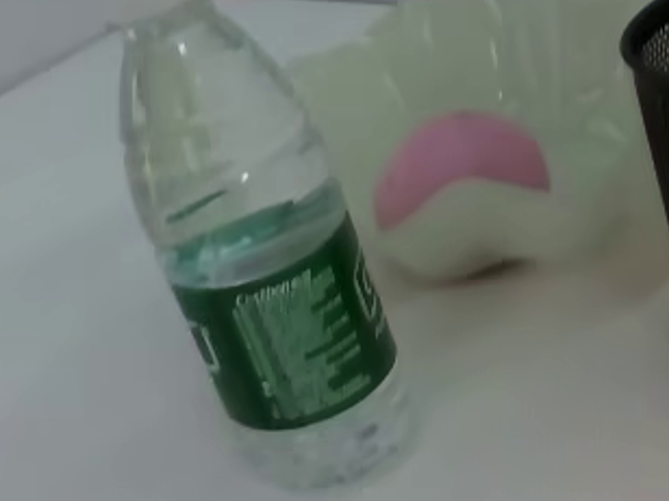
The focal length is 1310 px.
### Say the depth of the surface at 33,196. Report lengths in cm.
Looks like 73.4 centimetres.

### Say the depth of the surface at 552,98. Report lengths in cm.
Looks like 59.9 centimetres.

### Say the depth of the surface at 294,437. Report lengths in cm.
Looks like 40.4 centimetres.

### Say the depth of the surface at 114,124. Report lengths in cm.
Looks like 79.7 centimetres.

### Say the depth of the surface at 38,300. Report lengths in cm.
Looks like 61.3 centimetres.

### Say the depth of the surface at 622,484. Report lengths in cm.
Looks like 37.9 centimetres.

